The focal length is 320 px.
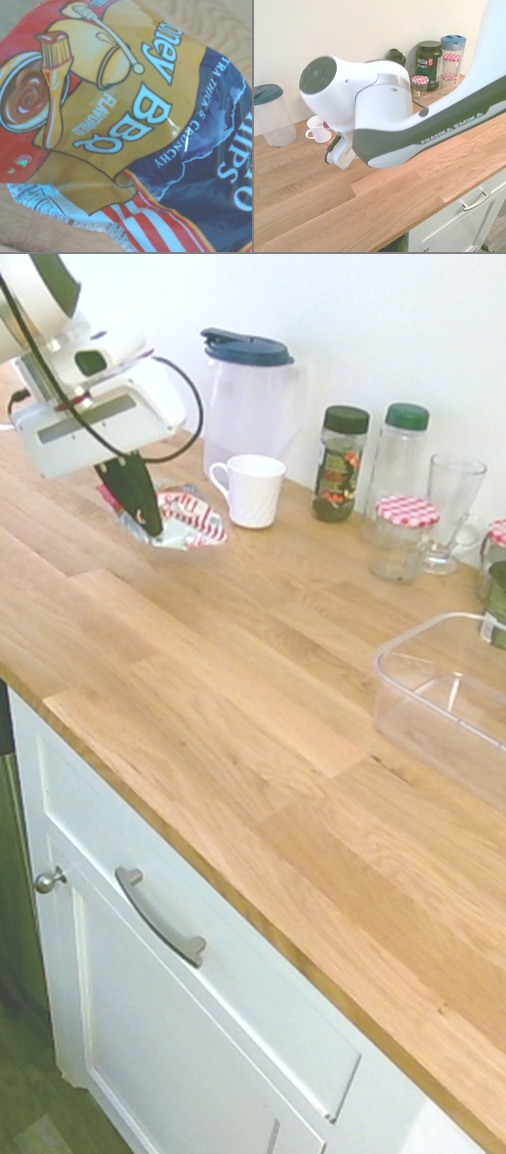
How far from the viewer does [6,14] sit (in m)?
0.224

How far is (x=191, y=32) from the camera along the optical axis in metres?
0.298

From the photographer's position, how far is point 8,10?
225 mm

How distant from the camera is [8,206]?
199 mm

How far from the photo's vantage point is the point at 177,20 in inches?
11.50

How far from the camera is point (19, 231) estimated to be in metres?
0.199
